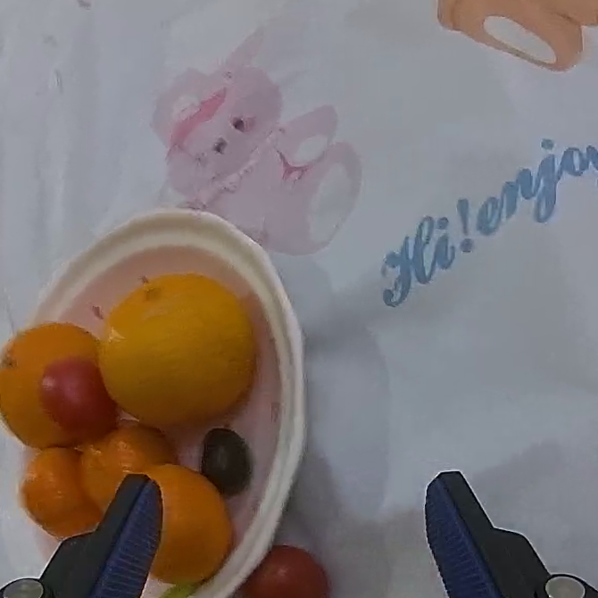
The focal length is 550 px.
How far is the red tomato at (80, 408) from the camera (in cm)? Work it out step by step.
Actual span ≈ 3.5 cm
Edge pixels: (64, 359), (91, 441)
Span in the image = sqrt((91 - 64)^2 + (441 - 359)^2) = 86 px
Depth = focal length * actual span / span in the image = 550 * 3.5 / 86 = 22.4 cm
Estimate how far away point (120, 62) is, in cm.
32.2
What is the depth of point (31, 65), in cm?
41.3
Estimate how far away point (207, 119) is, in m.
0.265
